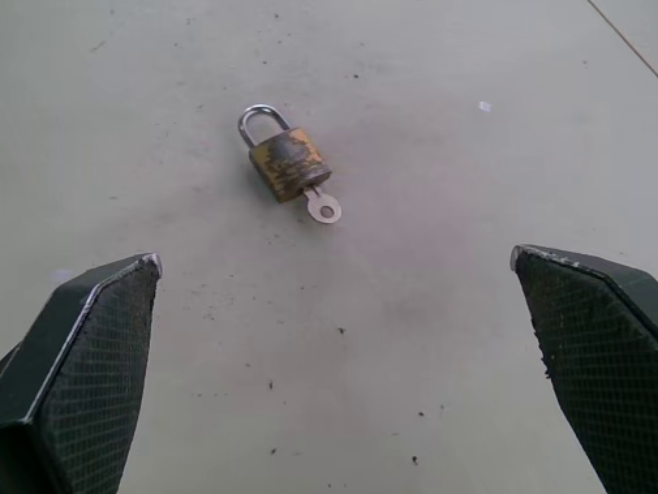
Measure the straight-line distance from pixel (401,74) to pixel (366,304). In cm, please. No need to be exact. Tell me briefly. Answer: Straight line: 12 cm.
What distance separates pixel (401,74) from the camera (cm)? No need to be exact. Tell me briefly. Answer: Maybe 25 cm.
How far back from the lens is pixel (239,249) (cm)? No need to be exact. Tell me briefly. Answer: The camera is 20 cm from pixel (239,249).
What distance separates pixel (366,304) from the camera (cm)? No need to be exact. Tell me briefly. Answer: Close to 19 cm.
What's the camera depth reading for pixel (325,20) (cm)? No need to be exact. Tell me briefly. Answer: 26 cm, roughly.
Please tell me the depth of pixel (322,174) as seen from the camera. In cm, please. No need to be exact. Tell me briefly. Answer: About 20 cm.
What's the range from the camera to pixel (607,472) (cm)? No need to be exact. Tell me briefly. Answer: Pixel (607,472) sits about 8 cm away.
